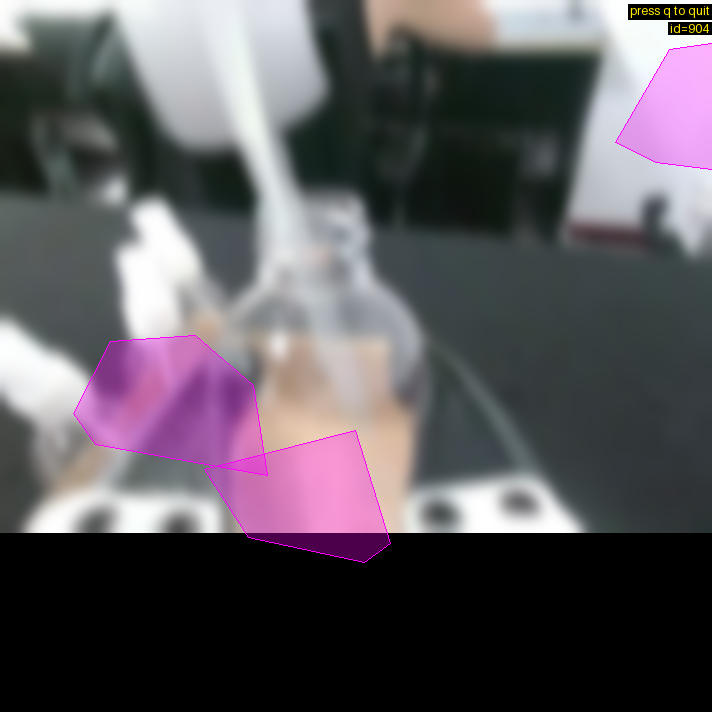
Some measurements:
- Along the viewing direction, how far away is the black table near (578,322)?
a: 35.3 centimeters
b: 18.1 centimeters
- a: 35.3 centimeters
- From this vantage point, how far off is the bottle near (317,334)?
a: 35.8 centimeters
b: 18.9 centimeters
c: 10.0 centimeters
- c: 10.0 centimeters
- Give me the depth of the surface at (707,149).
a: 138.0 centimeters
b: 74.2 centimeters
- a: 138.0 centimeters
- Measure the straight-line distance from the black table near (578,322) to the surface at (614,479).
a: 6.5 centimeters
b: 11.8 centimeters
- b: 11.8 centimeters
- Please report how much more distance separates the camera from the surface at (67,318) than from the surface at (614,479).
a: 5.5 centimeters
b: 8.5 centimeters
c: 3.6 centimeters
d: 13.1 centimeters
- d: 13.1 centimeters
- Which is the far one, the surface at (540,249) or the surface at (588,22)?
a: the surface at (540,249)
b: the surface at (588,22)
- b: the surface at (588,22)
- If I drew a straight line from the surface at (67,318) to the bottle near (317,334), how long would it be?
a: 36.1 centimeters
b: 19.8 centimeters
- a: 36.1 centimeters
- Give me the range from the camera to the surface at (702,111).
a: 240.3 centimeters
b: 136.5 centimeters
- b: 136.5 centimeters
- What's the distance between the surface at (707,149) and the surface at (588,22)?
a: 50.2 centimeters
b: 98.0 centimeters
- a: 50.2 centimeters
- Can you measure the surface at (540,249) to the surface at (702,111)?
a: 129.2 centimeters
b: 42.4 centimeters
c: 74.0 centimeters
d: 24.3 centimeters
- a: 129.2 centimeters
